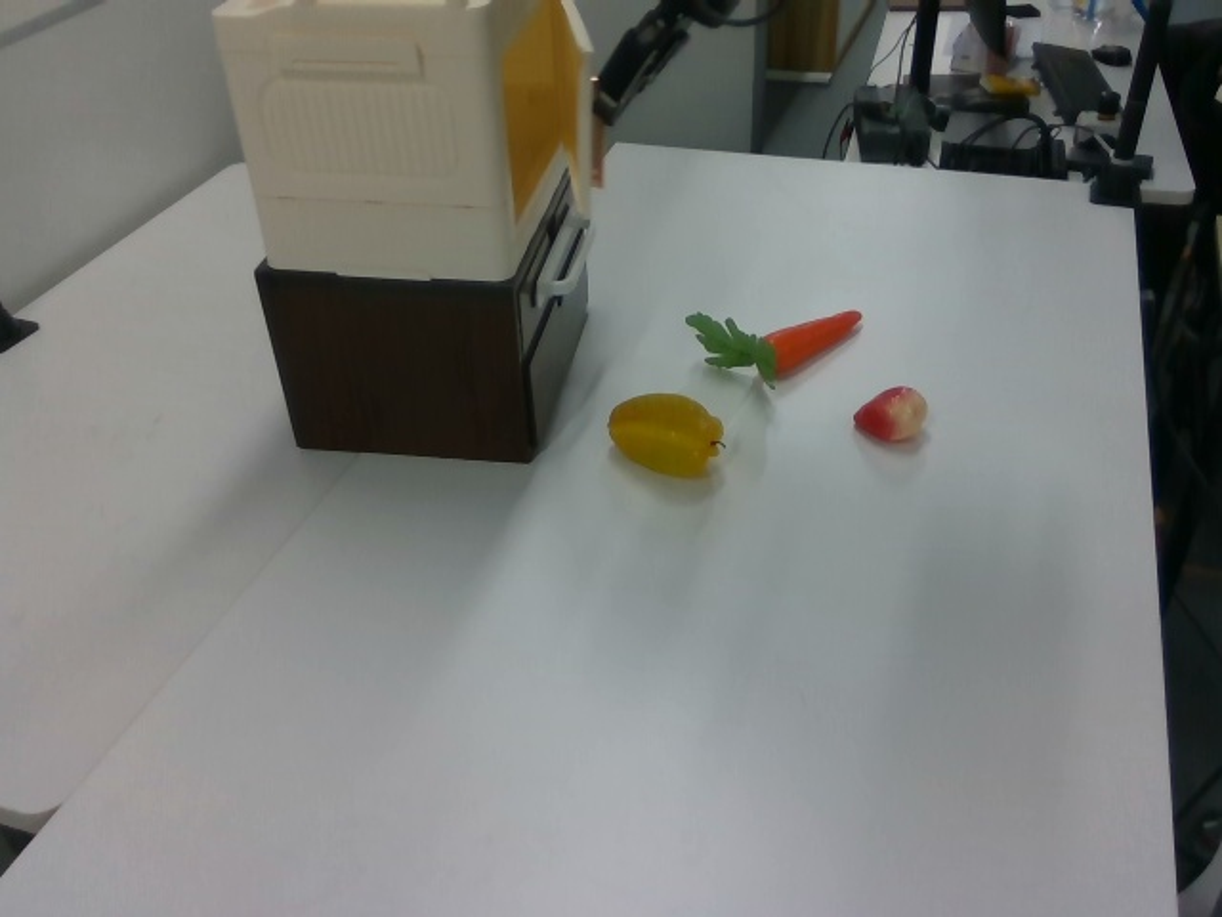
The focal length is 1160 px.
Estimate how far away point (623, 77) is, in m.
1.006
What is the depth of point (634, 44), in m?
0.966
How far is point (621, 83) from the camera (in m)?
1.006
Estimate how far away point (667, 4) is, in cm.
96.9
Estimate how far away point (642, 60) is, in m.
0.971
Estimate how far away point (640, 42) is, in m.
0.964
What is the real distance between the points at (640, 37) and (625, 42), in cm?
1.4
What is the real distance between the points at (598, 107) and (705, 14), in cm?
12.7
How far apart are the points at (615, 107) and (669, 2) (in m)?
0.108
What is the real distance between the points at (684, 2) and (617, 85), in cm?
8.9
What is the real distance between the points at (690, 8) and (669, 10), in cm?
1.8
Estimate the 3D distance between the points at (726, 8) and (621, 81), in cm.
10.6
